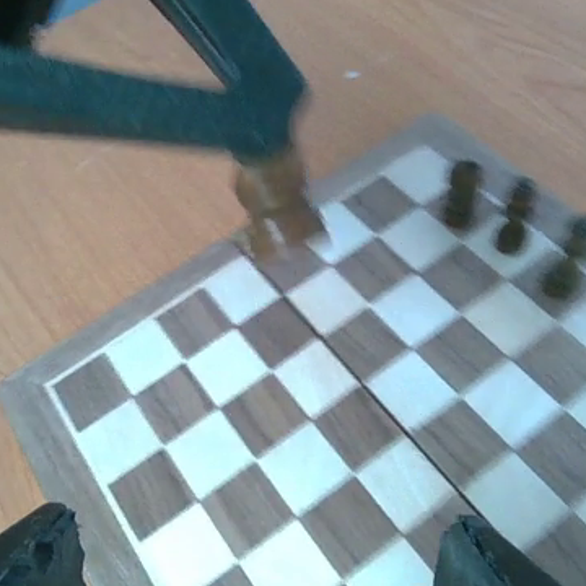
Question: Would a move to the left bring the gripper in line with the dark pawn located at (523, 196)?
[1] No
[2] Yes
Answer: [1]

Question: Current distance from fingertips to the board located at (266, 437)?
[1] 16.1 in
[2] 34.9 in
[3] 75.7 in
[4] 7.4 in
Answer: [4]

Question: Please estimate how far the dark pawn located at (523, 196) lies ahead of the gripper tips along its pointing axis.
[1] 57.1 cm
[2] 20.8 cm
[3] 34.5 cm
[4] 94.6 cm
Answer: [2]

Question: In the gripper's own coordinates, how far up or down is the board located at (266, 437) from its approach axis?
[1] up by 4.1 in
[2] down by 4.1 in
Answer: [2]

